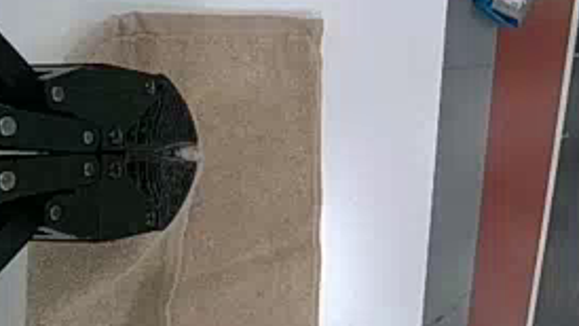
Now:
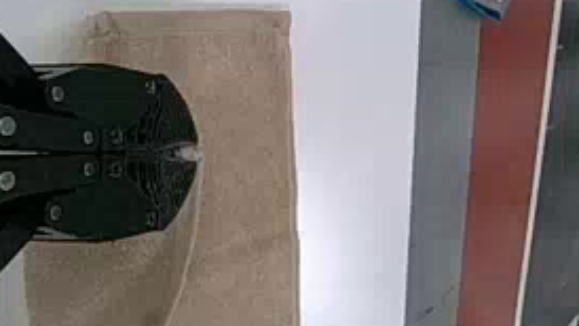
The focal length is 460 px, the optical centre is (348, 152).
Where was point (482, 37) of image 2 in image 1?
[500, 44]
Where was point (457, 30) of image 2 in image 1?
[474, 37]
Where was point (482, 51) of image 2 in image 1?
[499, 58]
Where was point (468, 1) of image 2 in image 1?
[485, 7]
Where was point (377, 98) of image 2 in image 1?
[400, 108]
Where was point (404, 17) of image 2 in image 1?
[430, 26]
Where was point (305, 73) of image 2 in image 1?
[329, 82]
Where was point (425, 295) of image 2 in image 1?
[436, 303]
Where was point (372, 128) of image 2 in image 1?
[395, 138]
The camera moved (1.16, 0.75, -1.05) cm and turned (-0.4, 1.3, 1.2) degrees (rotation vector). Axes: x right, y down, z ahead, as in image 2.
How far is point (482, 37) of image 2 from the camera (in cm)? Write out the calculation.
Match in image 1: (500, 44)
Lens distortion: small
Without the rotation = (500, 44) rotated by (0.4, -1.3, -1.2) degrees = (486, 38)
Disparity in x = 486 - 482 = 4 px, too small to triangulate
Estimated depth ≈ 216.9 cm
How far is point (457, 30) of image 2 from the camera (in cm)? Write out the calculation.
Match in image 1: (474, 37)
Lens distortion: small
Without the rotation = (474, 37) rotated by (0.4, -1.3, -1.2) degrees = (461, 32)
Disparity in x = 461 - 457 = 4 px, too small to triangulate
Estimated depth ≈ 200.1 cm
